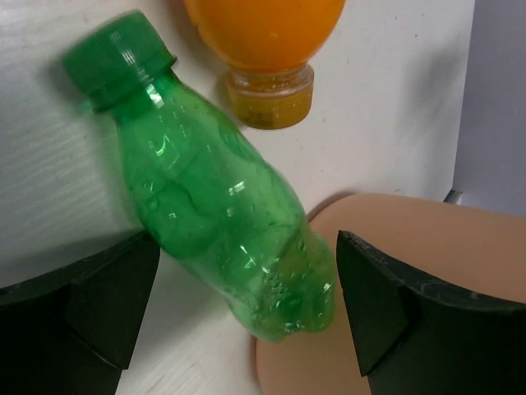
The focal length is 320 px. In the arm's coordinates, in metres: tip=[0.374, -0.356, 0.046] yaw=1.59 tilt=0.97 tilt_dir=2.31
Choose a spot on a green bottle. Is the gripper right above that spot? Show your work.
Green bottle: at (219, 210)
Where the gripper would land: (245, 236)
Error right in the image ≈ -0.025 m
Error up in the image ≈ 0.022 m
Image right, in the arm's axes = (cos(yaw), sin(yaw)) = (cos(1.59), sin(1.59)) = (-0.019, 1.000)
Image up, in the arm's axes = (-sin(yaw), cos(yaw)) = (-1.000, -0.019)
Move = error right × image right + error up × image up = -0.025 × (-0.019, 1.000) + 0.022 × (-1.000, -0.019) = (-0.022, -0.025) m
Goal = tip + move = (0.374, -0.356) + (-0.022, -0.025) = (0.352, -0.381) m
Distance to move = √((-0.022)² + (-0.025)²) = 0.033 m
Lined up (within 0.02 m)? 0.033 ≥ 0.02, so no
